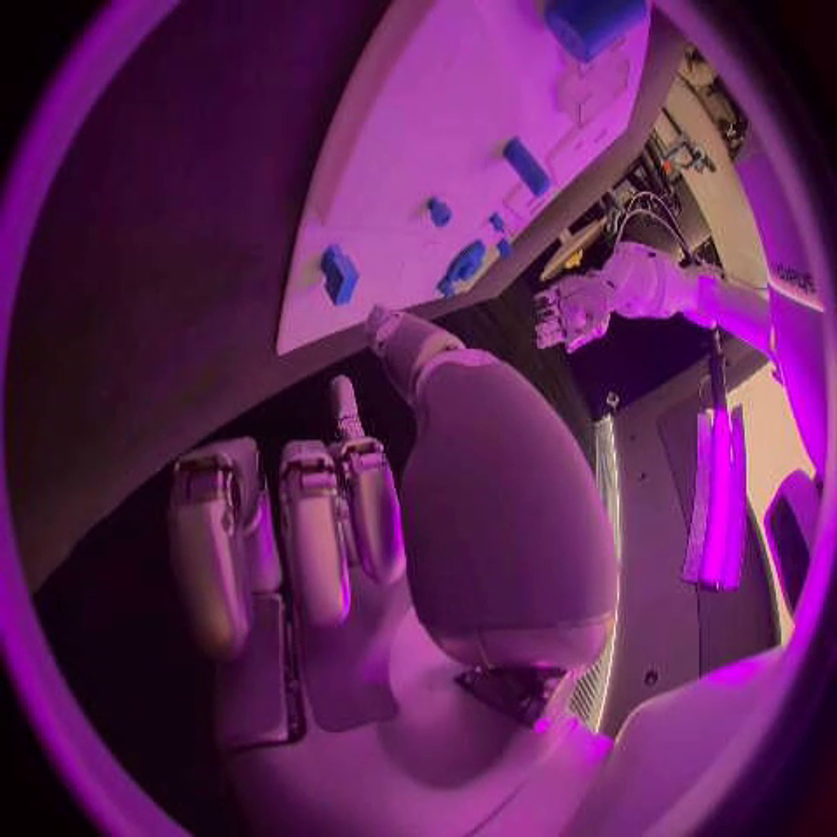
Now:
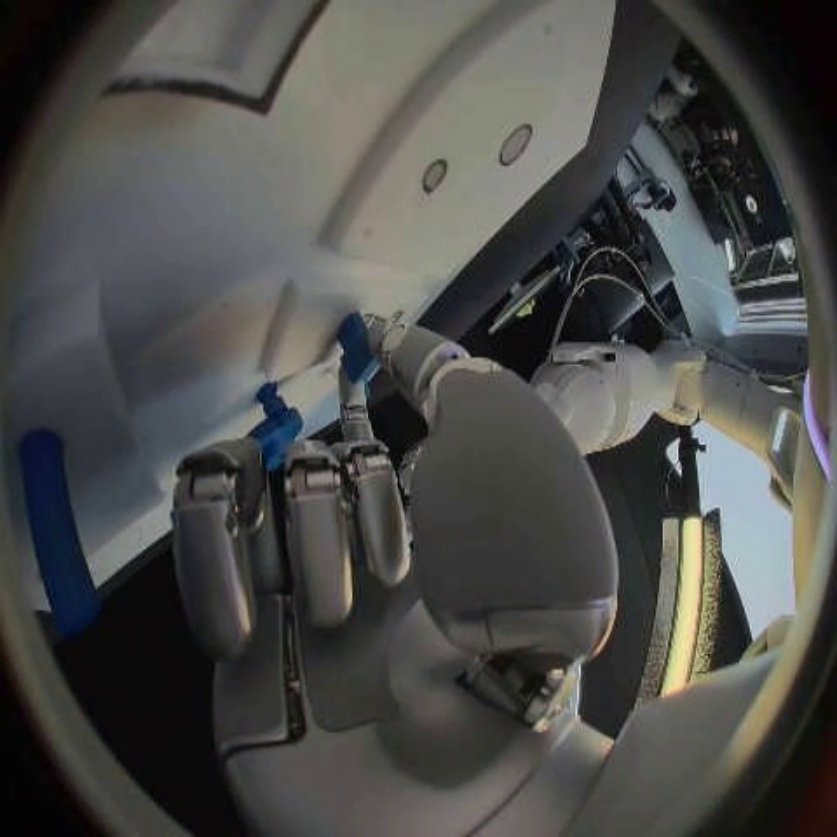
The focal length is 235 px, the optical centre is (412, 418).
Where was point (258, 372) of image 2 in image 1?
[502, 202]
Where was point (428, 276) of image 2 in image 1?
[554, 188]
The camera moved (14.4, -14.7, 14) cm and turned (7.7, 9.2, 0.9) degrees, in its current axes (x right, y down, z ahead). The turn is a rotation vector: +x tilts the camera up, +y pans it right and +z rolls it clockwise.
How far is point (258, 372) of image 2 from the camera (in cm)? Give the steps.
Same point in image 1: (502, 202)
Lens distortion: too large to triangulate
Depth by eye ≈ 11.0 cm
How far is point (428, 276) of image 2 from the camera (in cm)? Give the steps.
Same point in image 1: (554, 188)
Lens distortion: too large to triangulate
Depth by eye ≈ 15.6 cm
